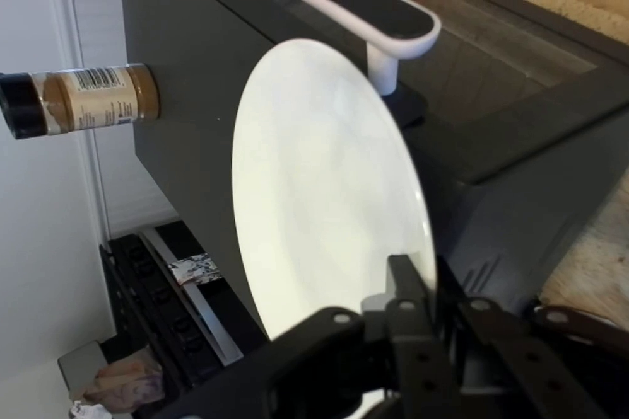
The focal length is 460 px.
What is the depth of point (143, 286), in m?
1.615
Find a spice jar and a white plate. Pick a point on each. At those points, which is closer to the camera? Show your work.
Spice jar: at (78, 100), depth ≈ 32.6 cm
White plate: at (318, 171), depth ≈ 20.2 cm
Depths: 20.2 < 32.6
Closer: white plate
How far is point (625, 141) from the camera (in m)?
0.242
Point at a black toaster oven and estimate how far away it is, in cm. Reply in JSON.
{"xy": [193, 106], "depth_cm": 31.3}
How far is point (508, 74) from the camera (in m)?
0.226
